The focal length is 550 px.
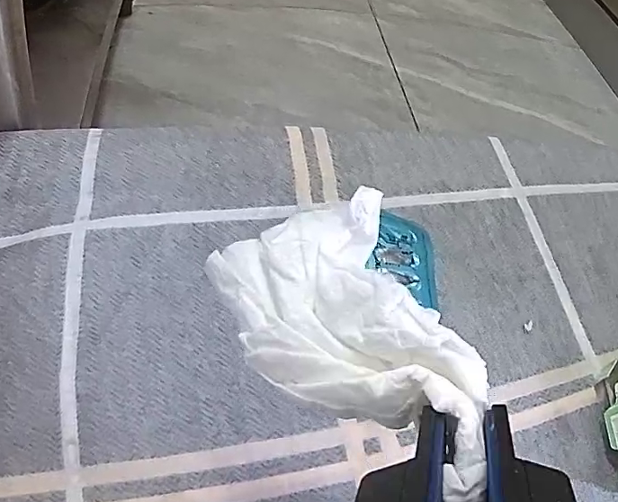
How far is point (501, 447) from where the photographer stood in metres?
0.09

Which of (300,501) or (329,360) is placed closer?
(329,360)

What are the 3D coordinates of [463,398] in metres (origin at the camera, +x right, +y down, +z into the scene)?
(0.032, 0.031, 0.110)

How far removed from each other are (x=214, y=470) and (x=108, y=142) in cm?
18.4

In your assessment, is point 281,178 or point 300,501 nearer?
point 300,501

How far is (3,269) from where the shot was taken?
0.24 meters

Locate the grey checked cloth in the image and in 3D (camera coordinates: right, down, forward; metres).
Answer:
[23,389], at (-0.123, 0.052, 0.206)

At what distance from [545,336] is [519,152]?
139 millimetres

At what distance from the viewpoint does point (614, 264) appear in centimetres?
29.2

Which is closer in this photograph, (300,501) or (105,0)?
(300,501)

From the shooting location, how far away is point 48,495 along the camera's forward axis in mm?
182

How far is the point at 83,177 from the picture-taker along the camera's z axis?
0.27 metres

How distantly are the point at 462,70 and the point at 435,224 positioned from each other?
621 mm

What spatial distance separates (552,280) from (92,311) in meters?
0.23

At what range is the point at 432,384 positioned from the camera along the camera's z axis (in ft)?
0.37

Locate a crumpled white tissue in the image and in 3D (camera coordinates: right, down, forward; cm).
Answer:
(338, 317), at (0.7, 1.5, 12.8)

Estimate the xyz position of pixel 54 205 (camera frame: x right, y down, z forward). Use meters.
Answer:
(-0.131, -0.024, 0.261)

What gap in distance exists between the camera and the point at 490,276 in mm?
274

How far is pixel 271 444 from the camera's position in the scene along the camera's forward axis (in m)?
0.21
